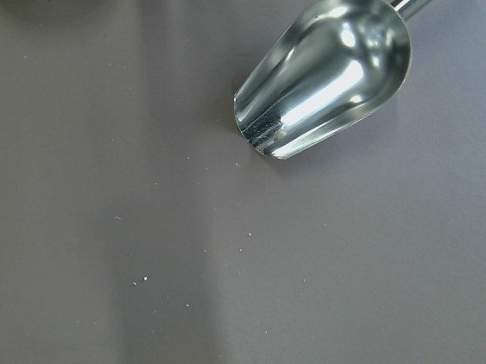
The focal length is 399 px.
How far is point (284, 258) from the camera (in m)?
0.349
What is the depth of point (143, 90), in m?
0.363
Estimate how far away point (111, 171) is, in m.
0.364
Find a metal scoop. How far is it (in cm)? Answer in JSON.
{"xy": [322, 75], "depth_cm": 32.1}
